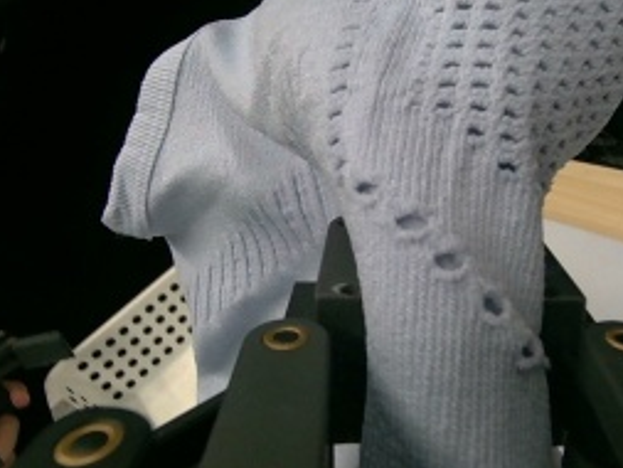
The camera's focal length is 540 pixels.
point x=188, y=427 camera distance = 2.6 inches
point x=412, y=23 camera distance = 2.9 inches
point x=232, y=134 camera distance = 5.2 inches
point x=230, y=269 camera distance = 5.8 inches
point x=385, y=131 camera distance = 2.8 inches
